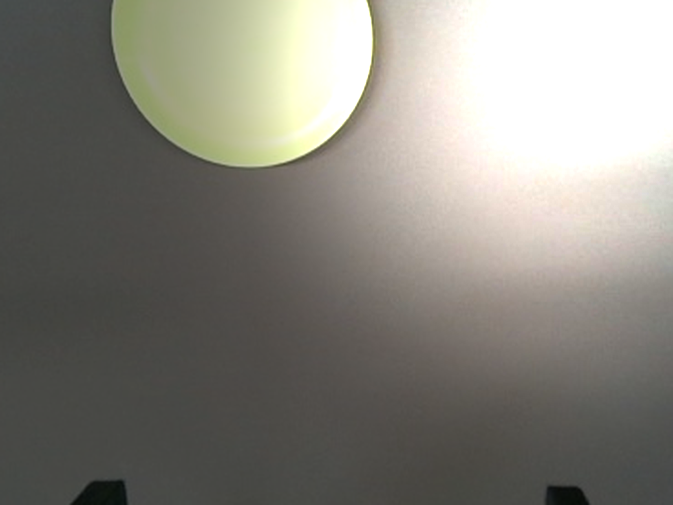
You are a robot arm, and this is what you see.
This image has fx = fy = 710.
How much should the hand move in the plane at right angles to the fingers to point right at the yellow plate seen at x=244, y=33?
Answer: 0.092 metres left and 0.172 metres up.
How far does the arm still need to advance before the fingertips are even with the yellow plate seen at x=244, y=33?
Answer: ~0.372 metres.
